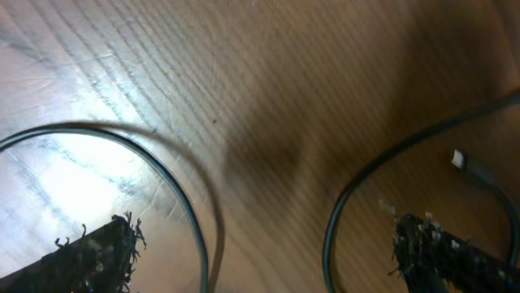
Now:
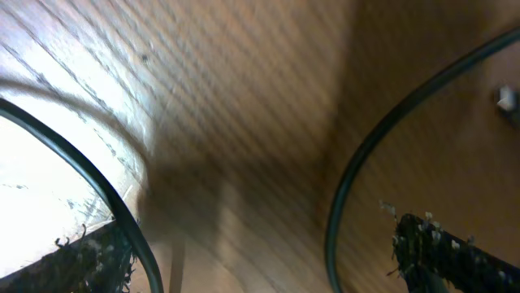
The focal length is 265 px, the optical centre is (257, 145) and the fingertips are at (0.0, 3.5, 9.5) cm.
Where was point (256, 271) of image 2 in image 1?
[273, 270]
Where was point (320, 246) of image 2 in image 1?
[321, 244]
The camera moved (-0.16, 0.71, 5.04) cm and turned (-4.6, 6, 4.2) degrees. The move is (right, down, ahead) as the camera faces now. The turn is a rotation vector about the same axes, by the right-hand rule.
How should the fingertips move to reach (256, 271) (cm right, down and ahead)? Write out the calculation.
Same point in image 1: (273, 270)
Lens distortion: small
With the camera's turn undone = (273, 270) rotated by (4.6, -6, -4.2) degrees = (253, 244)
Shift in y = 244 - 271 = -27 px
Pixels from centre = 244 - 145 = 99 px
Depth = (focal length × move down - pixels from centre × move ahead) / shift = (265 × 0.71 - 99 × 5.04) / (-27) = (188.15 - 498.96) / (-27) = -310.81 / (-27) = 11.5 cm
Right of the camera = (x - centre x) × depth / focal length = (256 - 257) × 11.5 / 265 = 0.0 cm
Down from the camera = (y - centre y) × depth / focal length = (271 - 145) × 11.5 / 265 = 5.5 cm
From the fingertips = (right, down, depth) - fingertips = (0.0, 5.5, 11.5) - (0.0, 3.5, 9.5) = (0.0, 2.0, 2.0) cm
Would closing now pinch that exact spot? no
